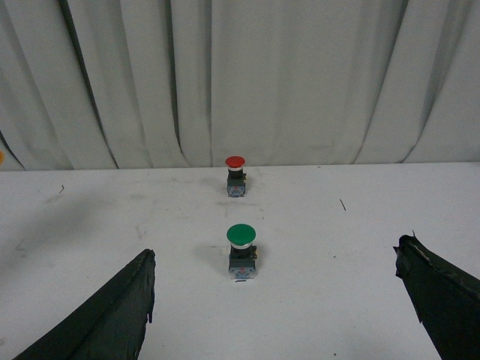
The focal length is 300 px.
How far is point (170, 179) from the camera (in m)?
0.67
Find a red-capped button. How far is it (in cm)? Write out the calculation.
Location: (234, 161)
Edge pixels: (225, 162), (244, 162)
Span in pixels = 244 - 225 = 19 px
True span ≈ 3.8 cm
Depth = focal length · true span / span in pixels = 300 · 3.8 / 19 = 60.0 cm
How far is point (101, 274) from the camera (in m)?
0.44
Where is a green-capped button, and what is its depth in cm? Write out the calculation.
Location: (241, 234)
Edge pixels: (229, 239), (253, 229)
Span in pixels = √((253 - 229)² + (239 - 229)²) = 26 px
True span ≈ 3.6 cm
Depth = focal length · true span / span in pixels = 300 · 3.6 / 26 = 41.5 cm
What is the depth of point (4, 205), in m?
0.60
